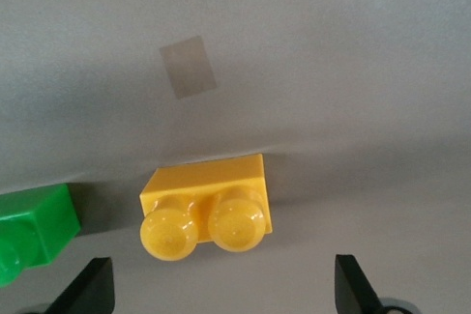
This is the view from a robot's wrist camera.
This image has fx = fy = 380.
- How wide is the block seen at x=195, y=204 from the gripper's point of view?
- about 57 mm
